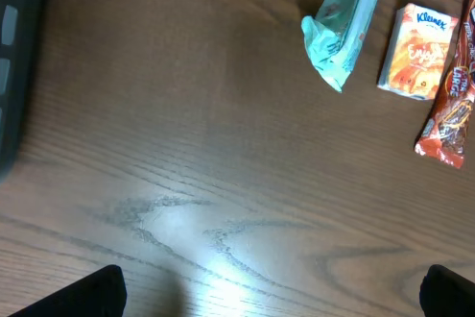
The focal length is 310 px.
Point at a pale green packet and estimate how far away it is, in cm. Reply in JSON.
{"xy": [334, 31], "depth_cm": 26.5}
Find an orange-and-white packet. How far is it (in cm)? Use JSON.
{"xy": [414, 68], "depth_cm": 28.1}
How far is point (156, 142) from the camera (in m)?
0.293
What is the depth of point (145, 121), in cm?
28.9
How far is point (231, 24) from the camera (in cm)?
28.3
